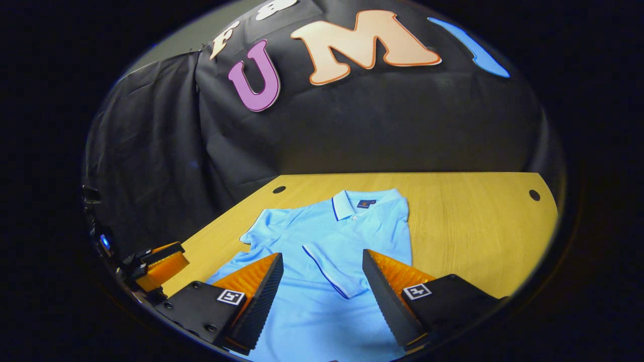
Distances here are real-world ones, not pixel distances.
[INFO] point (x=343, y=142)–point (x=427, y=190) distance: 287 mm
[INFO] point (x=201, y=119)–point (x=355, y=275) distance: 1074 mm
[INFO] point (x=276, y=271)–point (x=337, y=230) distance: 209 mm
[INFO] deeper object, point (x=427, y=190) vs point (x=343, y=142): Point (x=343, y=142)
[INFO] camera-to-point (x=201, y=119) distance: 668 mm
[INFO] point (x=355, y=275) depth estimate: 196 mm
